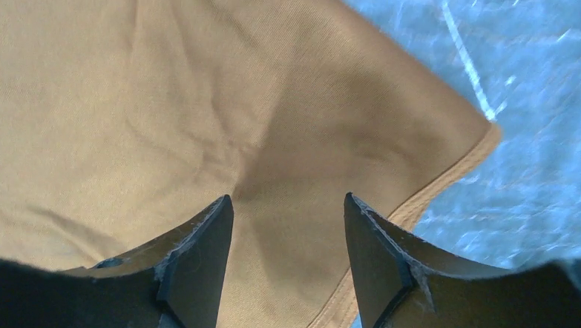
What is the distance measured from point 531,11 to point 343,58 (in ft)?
0.335

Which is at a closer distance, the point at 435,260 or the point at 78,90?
the point at 435,260

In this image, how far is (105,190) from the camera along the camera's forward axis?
15.7 cm

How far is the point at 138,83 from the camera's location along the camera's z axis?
152 mm

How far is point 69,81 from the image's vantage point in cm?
14.9

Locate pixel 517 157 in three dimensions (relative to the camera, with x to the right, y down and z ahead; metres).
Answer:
(0.126, -0.004, 0.176)

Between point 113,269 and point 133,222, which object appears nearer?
point 113,269

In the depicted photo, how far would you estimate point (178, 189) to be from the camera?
16.0 cm

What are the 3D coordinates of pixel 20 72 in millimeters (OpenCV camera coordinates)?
(-123, -42, 146)

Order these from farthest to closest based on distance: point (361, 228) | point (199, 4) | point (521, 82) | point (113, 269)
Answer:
point (521, 82), point (199, 4), point (361, 228), point (113, 269)

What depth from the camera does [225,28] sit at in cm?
15.2

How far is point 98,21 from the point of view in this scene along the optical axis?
146 millimetres

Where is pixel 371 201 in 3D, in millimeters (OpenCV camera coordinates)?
(43, 20, 170)

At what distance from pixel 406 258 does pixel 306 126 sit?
0.315 feet

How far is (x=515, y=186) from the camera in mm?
179

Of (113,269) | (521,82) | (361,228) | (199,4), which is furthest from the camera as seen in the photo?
(521,82)

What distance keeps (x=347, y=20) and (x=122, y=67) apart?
0.359 feet

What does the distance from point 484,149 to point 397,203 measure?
0.056 meters

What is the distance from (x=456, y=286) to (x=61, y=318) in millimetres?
57

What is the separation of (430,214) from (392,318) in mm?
110

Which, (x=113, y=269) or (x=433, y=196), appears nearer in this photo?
(x=113, y=269)

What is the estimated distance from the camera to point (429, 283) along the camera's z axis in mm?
58

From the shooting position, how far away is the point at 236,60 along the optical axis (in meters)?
0.154
